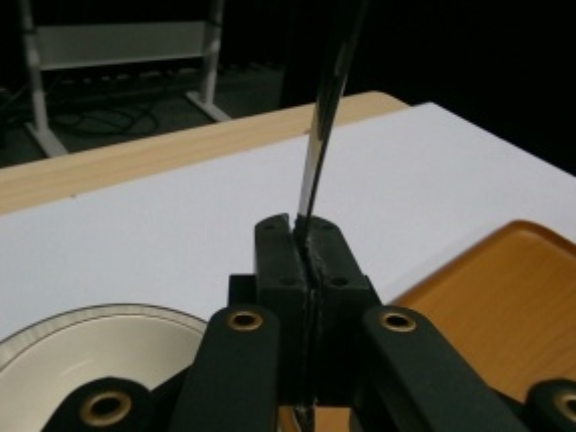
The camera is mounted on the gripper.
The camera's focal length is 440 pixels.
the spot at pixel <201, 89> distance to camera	1.970 m.
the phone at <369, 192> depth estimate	Phone not found.
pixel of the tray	<562, 306>
